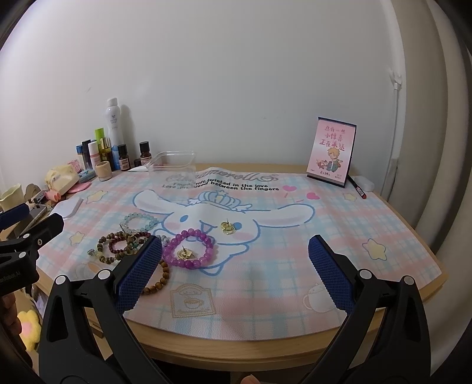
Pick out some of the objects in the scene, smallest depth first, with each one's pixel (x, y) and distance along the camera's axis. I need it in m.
1. brown wooden bead bracelet: [158, 285], 0.165 m
2. pink desk calendar: [261, 282], 0.183 m
3. purple bead bracelet: [168, 256], 0.208 m
4. gold earring: [184, 254], 0.212 m
5. gold earring: [228, 228], 0.270 m
6. light blue bead bracelet: [153, 221], 0.279 m
7. pink desk calendar: [331, 155], 0.388 m
8. small wooden cup: [103, 171], 0.418 m
9. white spray bottle: [113, 112], 0.440 m
10. small brown glass bottle: [124, 159], 0.491 m
11. small brown glass bottle: [145, 156], 0.497 m

